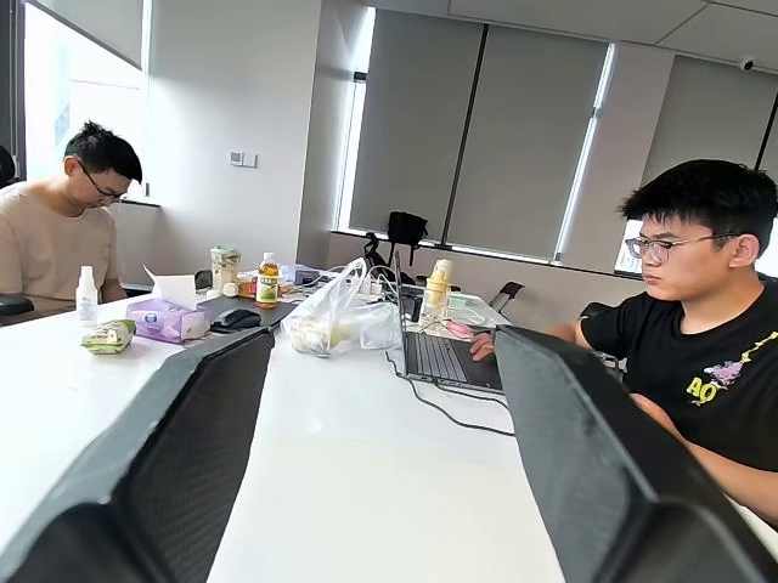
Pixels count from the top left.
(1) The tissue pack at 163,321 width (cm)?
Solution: Approx. 8.0cm.
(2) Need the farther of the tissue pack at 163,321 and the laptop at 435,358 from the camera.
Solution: The laptop.
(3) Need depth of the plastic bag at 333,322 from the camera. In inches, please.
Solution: Approx. 30.7in.
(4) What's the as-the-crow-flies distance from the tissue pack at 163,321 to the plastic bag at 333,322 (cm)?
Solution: Approx. 32.3cm.
